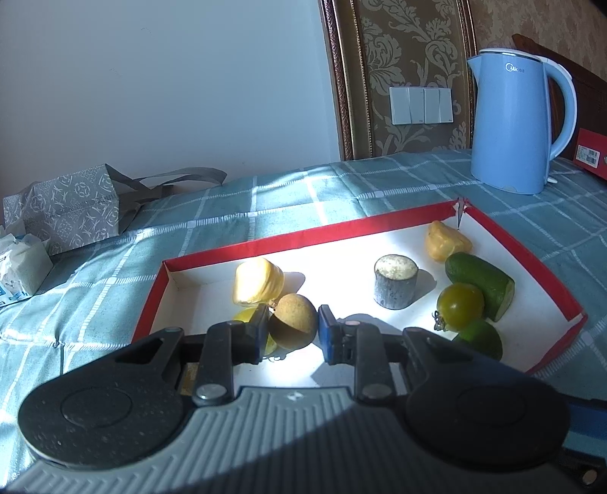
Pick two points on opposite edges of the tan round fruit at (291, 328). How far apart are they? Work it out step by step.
True size ~ 2.8 cm
Edge pixels: (282, 347), (307, 299)
Size in pixels = sqrt((307 - 282)**2 + (347 - 299)**2) = 54 px
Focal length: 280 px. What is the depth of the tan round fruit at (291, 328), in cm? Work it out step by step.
Depth = focal length * true size / size in pixels = 280 * 2.8 / 54 = 14.5 cm
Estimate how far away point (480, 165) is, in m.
0.388
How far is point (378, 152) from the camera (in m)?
0.611
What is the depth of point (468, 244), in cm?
22.4
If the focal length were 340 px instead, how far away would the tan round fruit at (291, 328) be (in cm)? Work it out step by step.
Depth = focal length * true size / size in pixels = 340 * 2.8 / 54 = 17.6 cm
